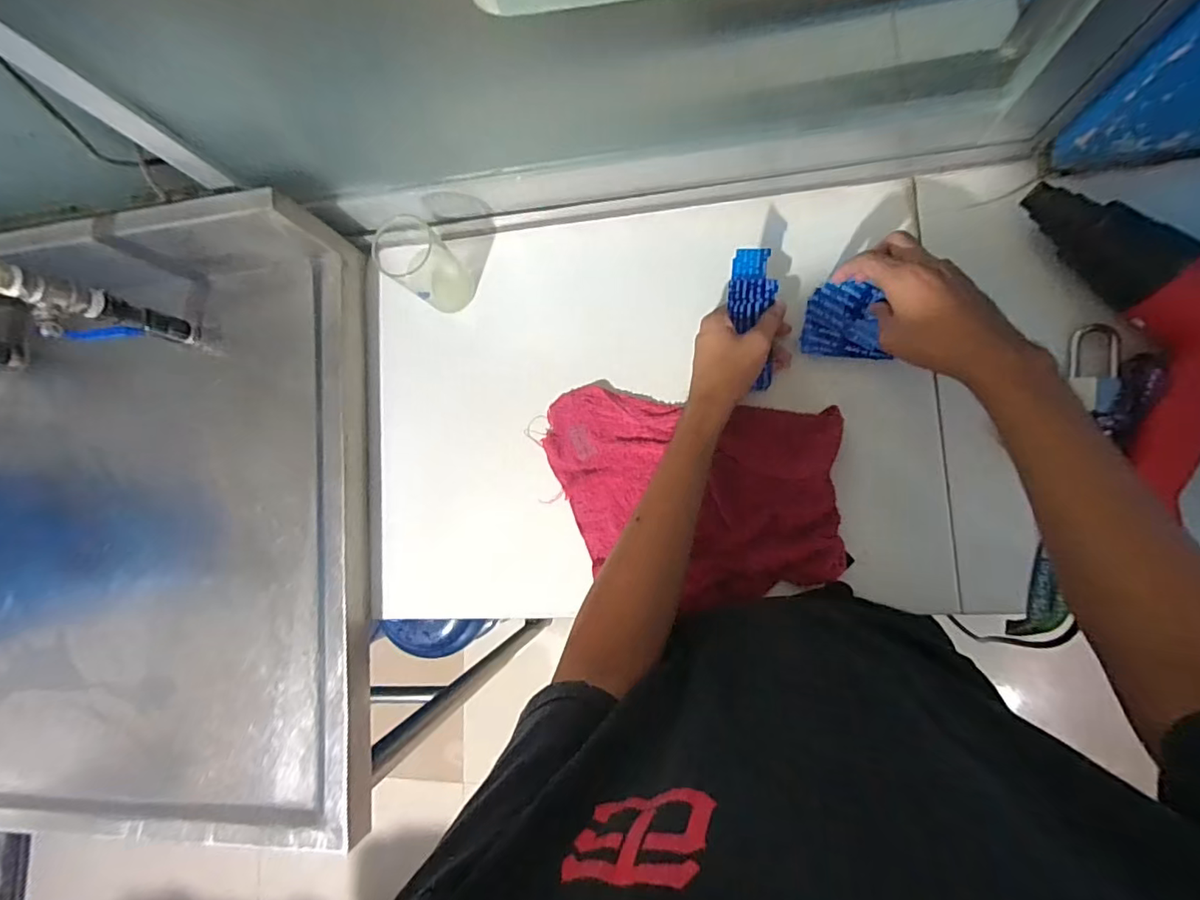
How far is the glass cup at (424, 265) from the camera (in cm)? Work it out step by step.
Opposite edges: (375, 232), (474, 296)
Physical size ≈ 12.1 cm
Size in the image = √((474 − 375)² + (296 − 232)²) = 118 px
Focal length ≈ 520 px
Depth = focal length × physical size ÷ size in the image = 520 × 12.1 ÷ 118 = 53.3 cm
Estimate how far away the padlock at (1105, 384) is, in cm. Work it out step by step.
Opposite edges: (1094, 323), (1094, 415)
Physical size ≈ 8.1 cm
Size in the image = 415 − 323 = 92 px
Depth = focal length × physical size ÷ size in the image = 520 × 8.1 ÷ 92 = 45.8 cm
